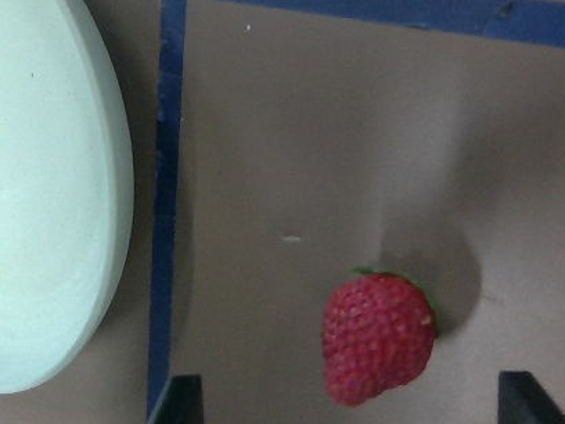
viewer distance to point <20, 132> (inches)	9.5
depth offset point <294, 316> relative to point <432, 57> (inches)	1.8
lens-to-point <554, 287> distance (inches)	6.5
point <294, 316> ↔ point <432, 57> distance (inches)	3.7
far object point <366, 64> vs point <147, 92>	point <147, 92>
